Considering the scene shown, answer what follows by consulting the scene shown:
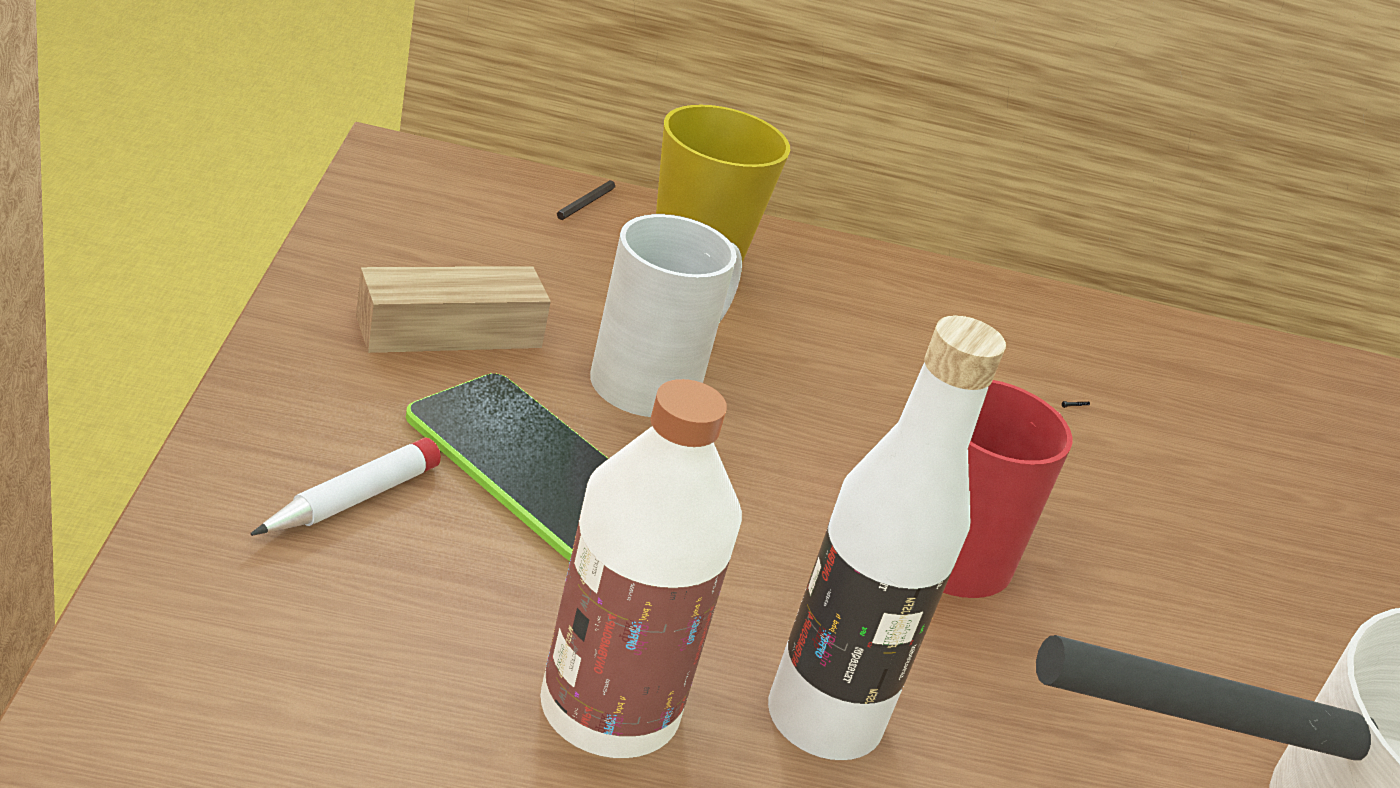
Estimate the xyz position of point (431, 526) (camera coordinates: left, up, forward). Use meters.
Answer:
(0.143, -0.071, 0.814)

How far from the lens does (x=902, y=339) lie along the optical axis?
108.0 centimetres

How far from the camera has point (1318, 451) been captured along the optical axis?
108.0cm

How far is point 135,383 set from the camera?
6.771ft

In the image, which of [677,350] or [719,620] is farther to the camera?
[677,350]

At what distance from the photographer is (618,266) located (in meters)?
0.90

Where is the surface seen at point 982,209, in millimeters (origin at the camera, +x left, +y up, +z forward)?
(-271, 177, 1463)

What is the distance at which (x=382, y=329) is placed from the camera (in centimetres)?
92.1

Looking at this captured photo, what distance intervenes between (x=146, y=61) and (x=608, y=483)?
8.089 ft

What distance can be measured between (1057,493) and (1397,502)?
0.27 meters

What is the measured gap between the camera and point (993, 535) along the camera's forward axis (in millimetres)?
837

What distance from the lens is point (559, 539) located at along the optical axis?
32.13 inches

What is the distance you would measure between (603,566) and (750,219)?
0.44 m

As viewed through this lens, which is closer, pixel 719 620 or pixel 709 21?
pixel 719 620

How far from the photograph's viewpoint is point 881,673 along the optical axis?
71.0 cm

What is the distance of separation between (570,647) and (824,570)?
121 mm

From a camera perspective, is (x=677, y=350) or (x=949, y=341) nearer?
(x=949, y=341)

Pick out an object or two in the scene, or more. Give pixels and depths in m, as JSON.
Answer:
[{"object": "block", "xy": [451, 308], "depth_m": 0.930}]
